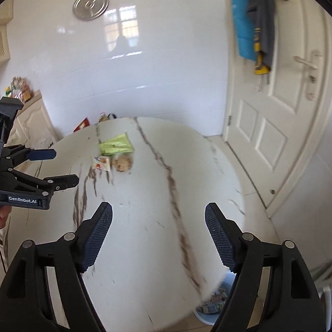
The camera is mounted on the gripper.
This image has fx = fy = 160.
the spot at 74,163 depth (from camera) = 13.4 inches
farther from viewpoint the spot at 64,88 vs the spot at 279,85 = the spot at 64,88
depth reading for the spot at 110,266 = 7.0 inches
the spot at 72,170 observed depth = 12.7 inches
